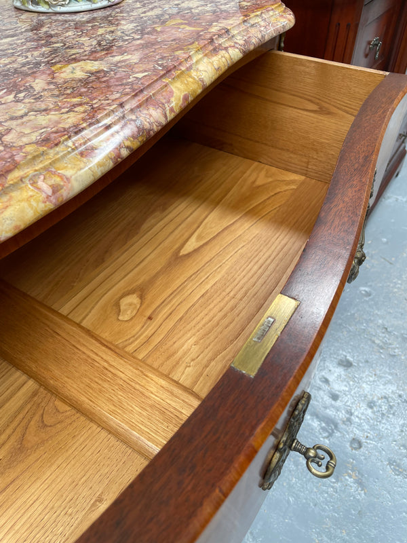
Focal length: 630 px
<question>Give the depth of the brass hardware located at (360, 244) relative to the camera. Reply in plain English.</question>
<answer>Measured from the camera, the brass hardware located at (360, 244) is 61 cm away.</answer>
